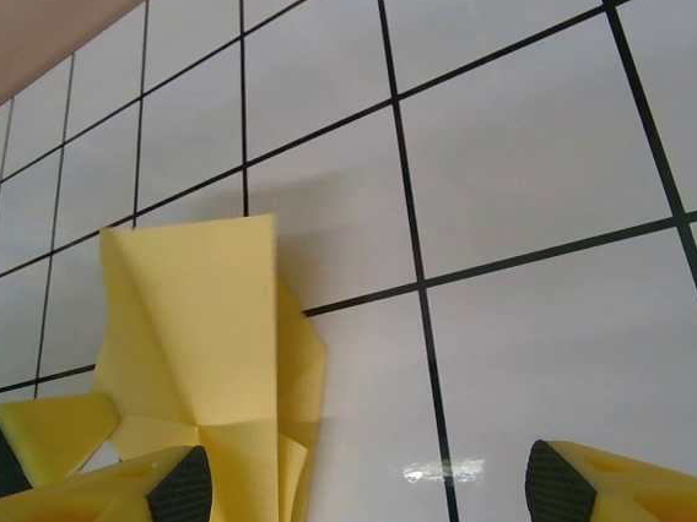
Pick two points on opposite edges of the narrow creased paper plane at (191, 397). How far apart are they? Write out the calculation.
Real span ≈ 8.9 cm
Edge pixels: (111, 397), (320, 397)
Span in pixels = 320 - 111 = 209 px
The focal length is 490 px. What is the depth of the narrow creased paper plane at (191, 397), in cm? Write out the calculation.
Distance from the camera = focal length × real span / span in pixels = 490 × 8.9 / 209 = 20.9 cm
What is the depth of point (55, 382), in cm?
33.5
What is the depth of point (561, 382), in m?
0.178
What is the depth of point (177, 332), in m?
0.216
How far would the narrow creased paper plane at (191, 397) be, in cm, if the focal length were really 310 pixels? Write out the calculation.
Distance from the camera = focal length × real span / span in pixels = 310 × 8.9 / 209 = 13.2 cm
